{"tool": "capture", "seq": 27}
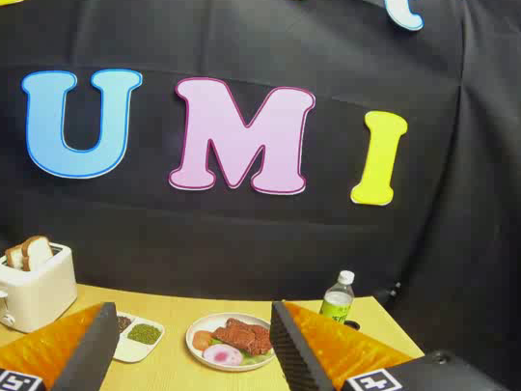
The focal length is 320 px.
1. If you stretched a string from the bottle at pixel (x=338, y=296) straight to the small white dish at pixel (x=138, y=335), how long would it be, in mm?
411mm
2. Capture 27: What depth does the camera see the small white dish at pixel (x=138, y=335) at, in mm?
564mm
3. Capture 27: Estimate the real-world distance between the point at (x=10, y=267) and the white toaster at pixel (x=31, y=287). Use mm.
82mm
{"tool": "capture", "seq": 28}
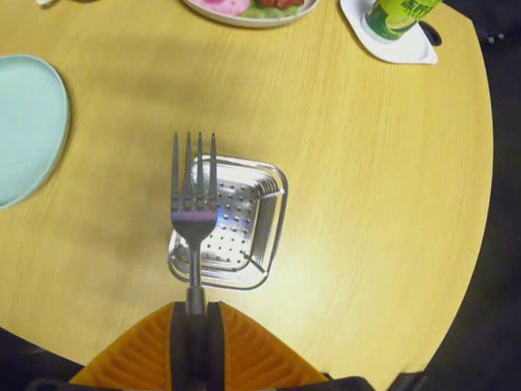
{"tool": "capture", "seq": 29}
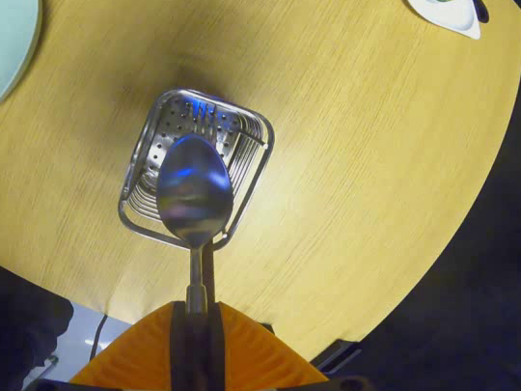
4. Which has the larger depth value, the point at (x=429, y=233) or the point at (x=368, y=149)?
the point at (x=429, y=233)
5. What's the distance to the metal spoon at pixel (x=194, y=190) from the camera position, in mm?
137mm
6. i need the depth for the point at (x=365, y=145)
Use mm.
305mm
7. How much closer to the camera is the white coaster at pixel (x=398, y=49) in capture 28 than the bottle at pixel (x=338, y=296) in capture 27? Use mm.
204mm
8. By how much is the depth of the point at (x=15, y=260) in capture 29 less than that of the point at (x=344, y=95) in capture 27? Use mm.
497mm
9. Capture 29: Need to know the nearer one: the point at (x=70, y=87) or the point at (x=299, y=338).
the point at (x=70, y=87)
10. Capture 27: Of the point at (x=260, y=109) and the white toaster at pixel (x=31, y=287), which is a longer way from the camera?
the point at (x=260, y=109)
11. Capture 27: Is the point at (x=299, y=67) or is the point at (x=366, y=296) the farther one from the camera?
the point at (x=366, y=296)
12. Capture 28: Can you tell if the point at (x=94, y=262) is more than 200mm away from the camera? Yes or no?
yes
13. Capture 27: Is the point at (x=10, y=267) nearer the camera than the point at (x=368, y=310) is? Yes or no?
yes
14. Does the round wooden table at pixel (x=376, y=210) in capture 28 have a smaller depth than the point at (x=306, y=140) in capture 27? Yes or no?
yes
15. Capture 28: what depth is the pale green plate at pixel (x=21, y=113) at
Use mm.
270mm
